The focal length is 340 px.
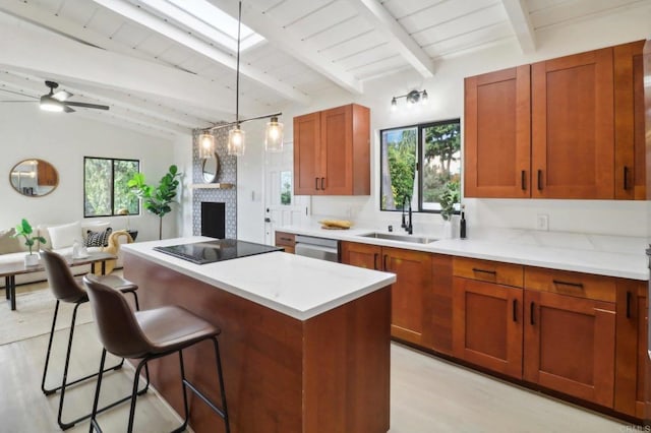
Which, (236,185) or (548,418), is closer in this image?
(548,418)

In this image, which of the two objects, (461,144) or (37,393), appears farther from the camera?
(461,144)

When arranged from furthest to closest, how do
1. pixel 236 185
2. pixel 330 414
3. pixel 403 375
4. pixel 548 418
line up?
pixel 236 185
pixel 403 375
pixel 548 418
pixel 330 414

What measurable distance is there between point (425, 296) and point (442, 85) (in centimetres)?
199

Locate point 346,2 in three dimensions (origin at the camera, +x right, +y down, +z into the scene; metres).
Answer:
(0.16, -1.64, 2.59)

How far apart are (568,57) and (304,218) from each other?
3.18 meters

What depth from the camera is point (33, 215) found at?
5781 millimetres

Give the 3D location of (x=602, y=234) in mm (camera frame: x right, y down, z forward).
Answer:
(2005, 129, 2438)

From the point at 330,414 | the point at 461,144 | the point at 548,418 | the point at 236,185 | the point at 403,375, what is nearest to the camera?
the point at 330,414

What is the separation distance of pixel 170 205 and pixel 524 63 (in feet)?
23.4

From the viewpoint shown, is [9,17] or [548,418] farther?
[9,17]

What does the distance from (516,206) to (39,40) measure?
4945mm

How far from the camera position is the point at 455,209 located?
10.4 ft

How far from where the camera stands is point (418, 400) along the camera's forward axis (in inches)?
86.4

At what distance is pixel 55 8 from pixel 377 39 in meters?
3.10

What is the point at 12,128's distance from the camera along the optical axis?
555cm

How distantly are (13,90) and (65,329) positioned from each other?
14.1 feet

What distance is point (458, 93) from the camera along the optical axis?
3125 millimetres

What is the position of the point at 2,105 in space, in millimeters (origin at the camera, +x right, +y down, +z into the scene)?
(-5211, -1797, 5438)

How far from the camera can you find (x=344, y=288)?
1.52 meters

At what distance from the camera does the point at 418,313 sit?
2.79 m

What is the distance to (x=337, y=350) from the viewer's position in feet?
4.76

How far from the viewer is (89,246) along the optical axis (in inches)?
224
